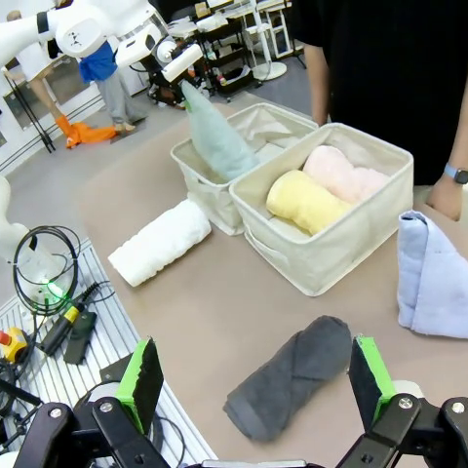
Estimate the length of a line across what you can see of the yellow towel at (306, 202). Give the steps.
Real size ≈ 8.2 cm
Edges: (294, 221), (319, 185)
Size in the image = sqrt((319 - 294)^2 + (221 - 185)^2) = 44 px
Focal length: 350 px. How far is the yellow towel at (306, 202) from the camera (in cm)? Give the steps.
Depth = focal length * real size / size in the image = 350 * 8.2 / 44 = 65.2 cm
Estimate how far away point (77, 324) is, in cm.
84.9
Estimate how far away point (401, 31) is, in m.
0.541
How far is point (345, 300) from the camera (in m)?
0.581
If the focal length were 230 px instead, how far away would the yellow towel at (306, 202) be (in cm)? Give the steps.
Depth = focal length * real size / size in the image = 230 * 8.2 / 44 = 42.9 cm
